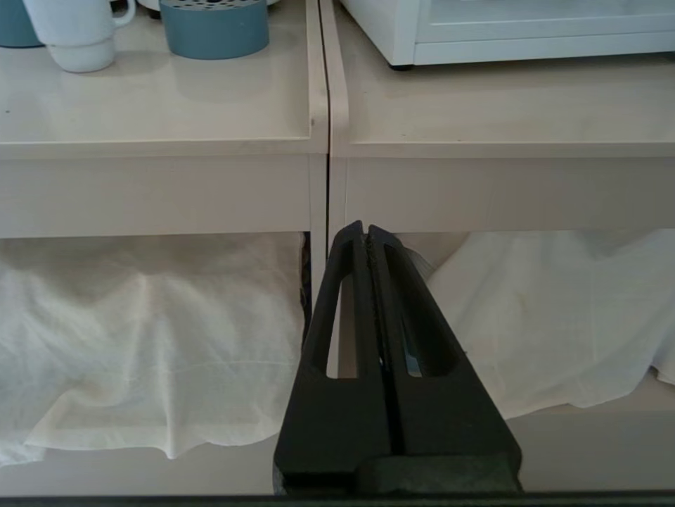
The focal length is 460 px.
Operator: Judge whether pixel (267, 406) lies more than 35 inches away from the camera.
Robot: No.
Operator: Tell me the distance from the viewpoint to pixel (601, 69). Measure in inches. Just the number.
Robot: 19.6
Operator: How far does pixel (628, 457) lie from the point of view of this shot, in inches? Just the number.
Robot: 33.9
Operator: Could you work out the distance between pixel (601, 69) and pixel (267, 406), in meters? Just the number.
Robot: 0.622
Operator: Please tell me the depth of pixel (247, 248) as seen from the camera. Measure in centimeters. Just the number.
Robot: 68.9
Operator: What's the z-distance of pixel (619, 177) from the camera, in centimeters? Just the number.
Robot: 41.5
